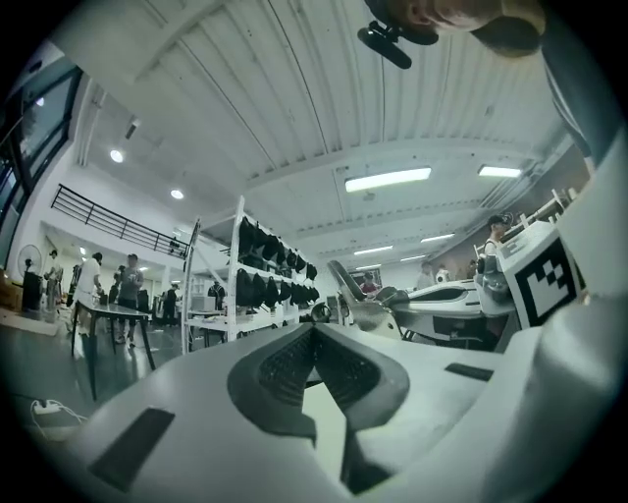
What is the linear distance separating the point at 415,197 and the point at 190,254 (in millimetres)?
3912

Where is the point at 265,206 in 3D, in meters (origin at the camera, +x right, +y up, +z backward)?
(-0.912, 0.840, -2.689)

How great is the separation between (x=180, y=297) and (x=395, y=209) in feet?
28.328

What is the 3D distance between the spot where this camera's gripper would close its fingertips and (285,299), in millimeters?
1461

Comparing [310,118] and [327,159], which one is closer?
[310,118]

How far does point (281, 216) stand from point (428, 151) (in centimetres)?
288.3

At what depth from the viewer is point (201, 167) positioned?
1.615 meters

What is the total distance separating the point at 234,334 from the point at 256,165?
2.046 metres

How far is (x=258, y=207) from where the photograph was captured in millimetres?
2549

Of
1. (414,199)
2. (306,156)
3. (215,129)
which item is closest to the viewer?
(215,129)

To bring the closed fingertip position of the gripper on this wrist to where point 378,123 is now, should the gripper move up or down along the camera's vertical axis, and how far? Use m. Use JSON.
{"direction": "up", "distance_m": 1.561}

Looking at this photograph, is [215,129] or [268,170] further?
[268,170]

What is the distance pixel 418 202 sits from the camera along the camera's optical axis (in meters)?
2.934

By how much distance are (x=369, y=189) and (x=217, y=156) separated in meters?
2.476

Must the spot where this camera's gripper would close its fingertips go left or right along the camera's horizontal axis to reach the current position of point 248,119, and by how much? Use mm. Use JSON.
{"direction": "left", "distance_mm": 707}

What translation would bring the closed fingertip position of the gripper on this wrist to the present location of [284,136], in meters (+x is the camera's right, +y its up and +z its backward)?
(-0.355, 1.416, -1.376)

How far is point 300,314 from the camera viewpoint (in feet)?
6.266

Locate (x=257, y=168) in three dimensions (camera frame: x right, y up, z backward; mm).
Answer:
(-799, 1184, -1898)

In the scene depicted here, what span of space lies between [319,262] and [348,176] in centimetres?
375.4

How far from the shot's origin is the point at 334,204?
9.585ft

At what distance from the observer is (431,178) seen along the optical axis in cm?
217.4

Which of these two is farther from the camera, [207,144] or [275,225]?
[275,225]

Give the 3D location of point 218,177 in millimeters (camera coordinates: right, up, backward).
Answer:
(-1326, 1029, -1744)

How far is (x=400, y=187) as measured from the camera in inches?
96.81

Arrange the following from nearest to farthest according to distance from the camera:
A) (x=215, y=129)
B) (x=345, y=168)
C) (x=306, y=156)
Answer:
(x=215, y=129) < (x=306, y=156) < (x=345, y=168)

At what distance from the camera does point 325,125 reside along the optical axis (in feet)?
4.578

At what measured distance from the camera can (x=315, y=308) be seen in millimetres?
1377
